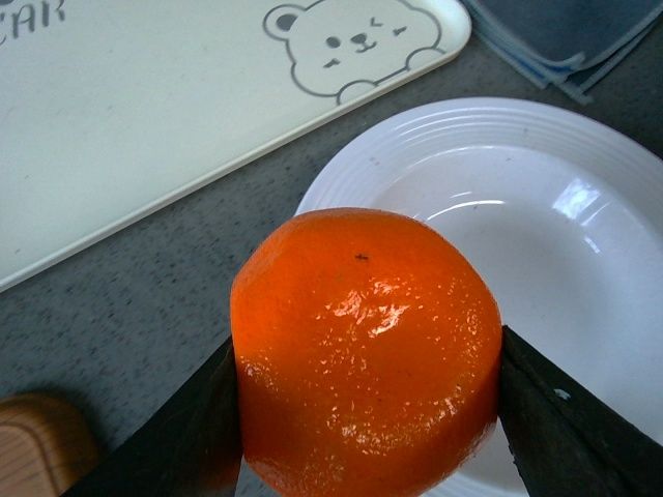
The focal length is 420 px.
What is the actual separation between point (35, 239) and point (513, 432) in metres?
0.26

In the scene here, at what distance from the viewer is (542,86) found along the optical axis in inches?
10.45

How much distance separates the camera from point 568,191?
216 millimetres

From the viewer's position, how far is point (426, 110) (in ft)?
0.72

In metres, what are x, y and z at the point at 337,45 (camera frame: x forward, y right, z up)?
(0.287, 0.005, 0.146)

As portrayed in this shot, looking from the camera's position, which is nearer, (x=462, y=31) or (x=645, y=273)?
(x=645, y=273)

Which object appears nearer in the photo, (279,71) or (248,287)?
(248,287)

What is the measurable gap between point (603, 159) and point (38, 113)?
1.123 ft

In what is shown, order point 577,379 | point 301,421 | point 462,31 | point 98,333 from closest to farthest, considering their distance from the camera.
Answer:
point 301,421, point 577,379, point 98,333, point 462,31

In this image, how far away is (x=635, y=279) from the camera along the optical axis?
0.20 meters

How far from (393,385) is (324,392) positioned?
1.4cm

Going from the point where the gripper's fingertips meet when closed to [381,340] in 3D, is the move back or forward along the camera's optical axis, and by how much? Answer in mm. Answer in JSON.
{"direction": "back", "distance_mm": 18}

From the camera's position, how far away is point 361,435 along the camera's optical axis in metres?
0.08

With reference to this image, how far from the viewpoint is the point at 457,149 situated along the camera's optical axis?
0.719ft

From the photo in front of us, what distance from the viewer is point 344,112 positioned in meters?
0.26

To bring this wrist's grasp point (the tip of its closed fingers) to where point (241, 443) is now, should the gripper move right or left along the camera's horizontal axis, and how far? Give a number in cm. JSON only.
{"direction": "left", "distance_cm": 2.9}

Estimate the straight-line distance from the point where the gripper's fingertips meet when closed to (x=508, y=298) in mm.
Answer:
138

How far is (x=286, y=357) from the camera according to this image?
8.3 cm

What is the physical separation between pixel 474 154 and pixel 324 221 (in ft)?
0.51

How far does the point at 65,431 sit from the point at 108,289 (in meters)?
0.07

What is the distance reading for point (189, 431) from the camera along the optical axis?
6.7cm

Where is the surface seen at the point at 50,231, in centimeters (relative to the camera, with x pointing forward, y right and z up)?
(23.7, -16.3, 1.3)

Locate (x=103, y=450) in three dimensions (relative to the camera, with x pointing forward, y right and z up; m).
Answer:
(0.196, -0.109, -0.094)

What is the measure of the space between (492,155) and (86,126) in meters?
0.25

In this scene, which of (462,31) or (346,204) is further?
(462,31)

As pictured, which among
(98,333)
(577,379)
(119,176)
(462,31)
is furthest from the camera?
(462,31)

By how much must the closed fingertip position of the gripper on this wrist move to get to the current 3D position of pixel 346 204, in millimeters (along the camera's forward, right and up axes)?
(103, -1, 46)
